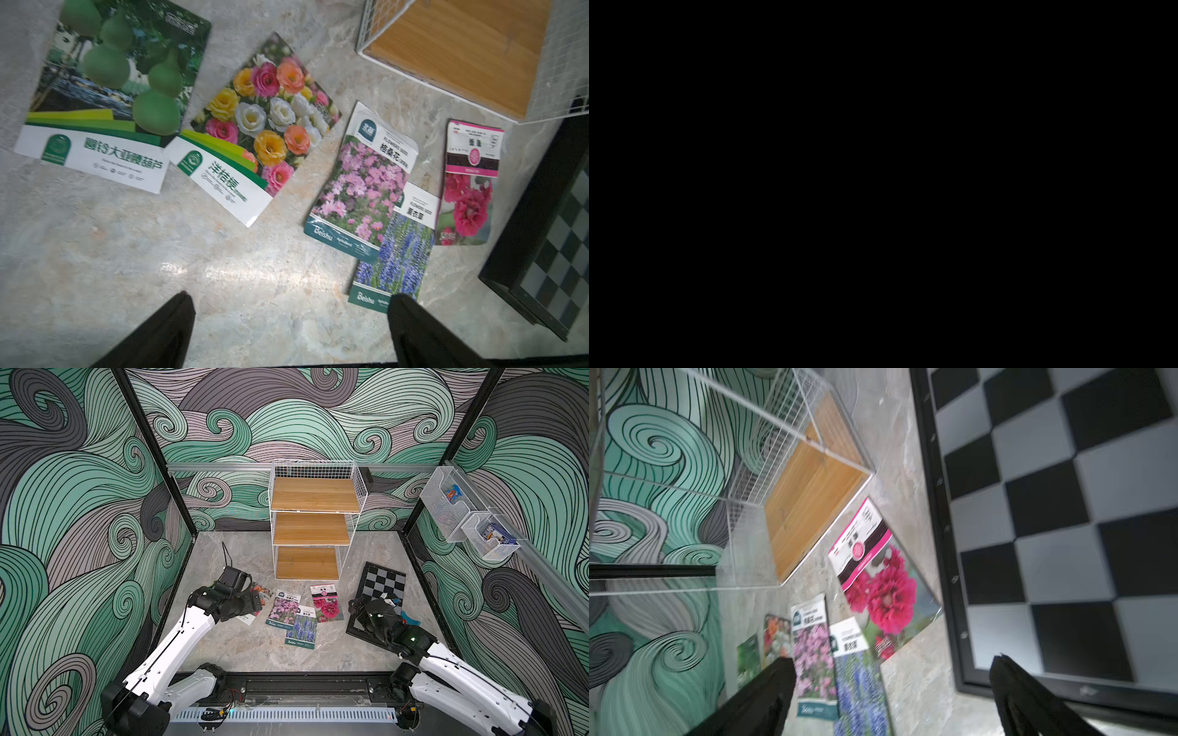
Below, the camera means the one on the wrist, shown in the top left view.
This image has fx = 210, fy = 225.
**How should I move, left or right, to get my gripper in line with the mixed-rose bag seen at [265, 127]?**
My answer: left.

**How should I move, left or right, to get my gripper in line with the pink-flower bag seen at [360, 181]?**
My answer: right.

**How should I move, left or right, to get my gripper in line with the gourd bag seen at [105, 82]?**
My answer: left.

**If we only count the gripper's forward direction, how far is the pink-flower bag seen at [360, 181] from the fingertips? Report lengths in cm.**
It's 17.7 cm.

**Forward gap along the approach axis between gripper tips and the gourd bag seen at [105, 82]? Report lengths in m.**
Still 0.157 m.

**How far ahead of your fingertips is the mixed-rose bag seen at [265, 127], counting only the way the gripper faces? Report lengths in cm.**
That'd be 17.7 cm.

